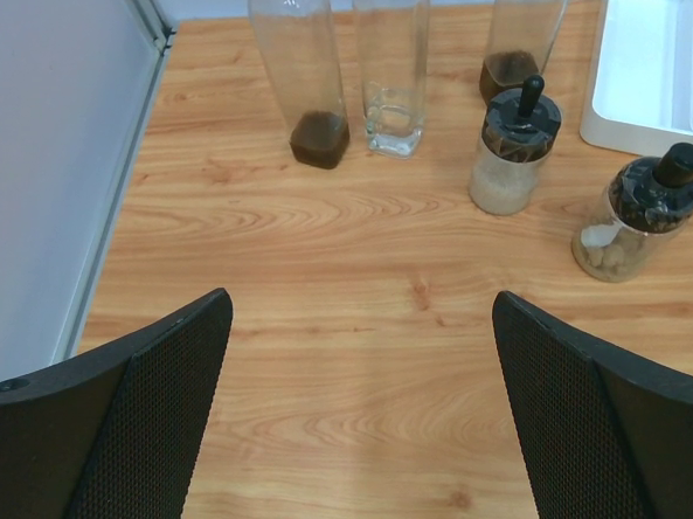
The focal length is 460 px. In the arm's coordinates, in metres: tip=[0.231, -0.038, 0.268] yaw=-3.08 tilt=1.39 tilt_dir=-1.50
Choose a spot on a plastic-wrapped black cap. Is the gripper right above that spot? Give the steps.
Plastic-wrapped black cap: pixel (683, 161)
Going straight down, the gripper lands at: (390, 424)
Offset right in the picture ≈ 0.205 m
Offset up in the picture ≈ 0.143 m
Picture right, in the arm's axes = (cos(yaw), sin(yaw)) = (cos(-3.08), sin(-3.08)) = (-0.998, -0.062)
Picture up, in the arm's axes = (-sin(yaw), cos(yaw)) = (0.062, -0.998)
Move = offset right × picture right + offset up × picture up = 0.205 × (-0.998, -0.062) + 0.143 × (0.062, -0.998) = (-0.196, -0.155) m
Goal = tip + move = (0.231, -0.038) + (-0.196, -0.155) = (0.035, -0.193) m
Length of the move = √((-0.196)² + (-0.155)²) = 0.250 m
Lined up (within 0.02 m)? 0.250 ≥ 0.02, so no
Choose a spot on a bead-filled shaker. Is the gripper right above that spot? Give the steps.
Bead-filled shaker: pixel (522, 120)
Going straight down, the gripper lands at: (390, 424)
Offset right in the picture ≈ 0.117 m
Offset up in the picture ≈ 0.215 m
Picture right, in the arm's axes = (cos(yaw), sin(yaw)) = (cos(-3.08), sin(-3.08)) = (-0.998, -0.062)
Picture up, in the arm's axes = (-sin(yaw), cos(yaw)) = (0.062, -0.998)
Move = offset right × picture right + offset up × picture up = 0.117 × (-0.998, -0.062) + 0.215 × (0.062, -0.998) = (-0.103, -0.222) m
Goal = tip + move = (0.231, -0.038) + (-0.103, -0.222) = (0.128, -0.260) m
Length of the move = √((-0.103)² + (-0.222)²) = 0.245 m
Lined up (within 0.02 m)? 0.245 ≥ 0.02, so no
